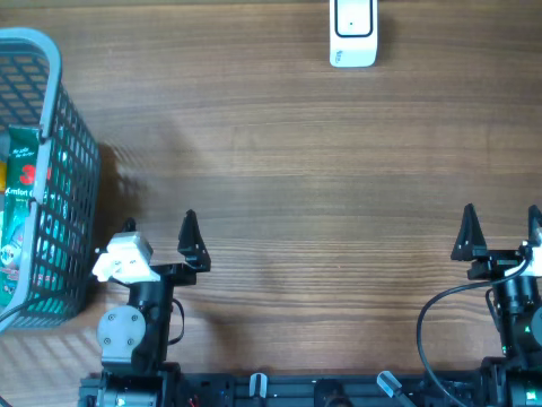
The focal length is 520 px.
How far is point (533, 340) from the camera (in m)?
0.590
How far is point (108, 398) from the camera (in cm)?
62.5
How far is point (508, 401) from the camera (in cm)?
63.4
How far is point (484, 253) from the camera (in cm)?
67.6
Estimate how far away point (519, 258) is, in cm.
67.6
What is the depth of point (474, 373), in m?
0.723
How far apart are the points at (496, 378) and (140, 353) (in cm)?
43.6
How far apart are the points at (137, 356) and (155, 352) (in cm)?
5.9
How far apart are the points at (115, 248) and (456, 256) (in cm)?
47.5
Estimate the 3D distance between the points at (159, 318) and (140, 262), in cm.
7.9
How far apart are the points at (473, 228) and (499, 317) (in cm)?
12.0
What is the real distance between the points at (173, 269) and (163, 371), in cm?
12.7
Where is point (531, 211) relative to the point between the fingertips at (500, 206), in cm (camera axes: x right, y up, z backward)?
4.7, -0.8, -0.7
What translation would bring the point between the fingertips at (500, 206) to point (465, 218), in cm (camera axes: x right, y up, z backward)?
-5.3, -1.7, 1.0
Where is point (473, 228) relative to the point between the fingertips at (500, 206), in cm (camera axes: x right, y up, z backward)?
-5.4, -3.0, 4.5
